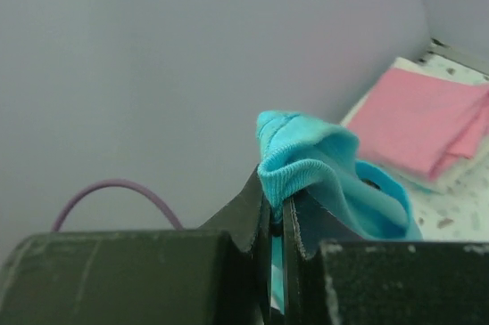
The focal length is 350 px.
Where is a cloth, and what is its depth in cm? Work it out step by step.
Location: (418, 122)
Edge pixels: (354, 116), (485, 135)
Size in the image = sqrt((485 - 354)**2 + (135 - 116)**2) = 132 px
Real size ~ 24.2 cm
Depth = focal length * real size / size in the image = 350 * 24.2 / 132 = 64.2 cm
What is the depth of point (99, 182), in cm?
59.4
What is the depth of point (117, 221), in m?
0.656
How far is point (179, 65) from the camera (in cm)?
56.4
